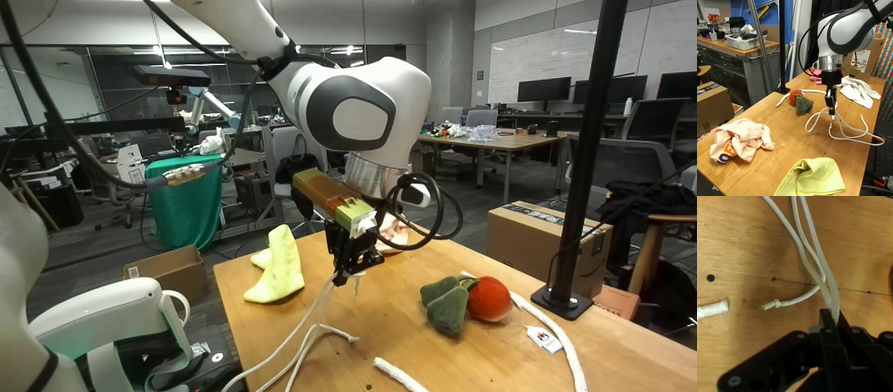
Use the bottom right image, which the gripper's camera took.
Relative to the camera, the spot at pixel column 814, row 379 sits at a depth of 89 mm.
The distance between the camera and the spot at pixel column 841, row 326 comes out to 140 mm.
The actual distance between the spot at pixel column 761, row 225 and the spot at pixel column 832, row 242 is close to 99 mm.
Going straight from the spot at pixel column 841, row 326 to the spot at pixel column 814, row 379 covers 59 mm.
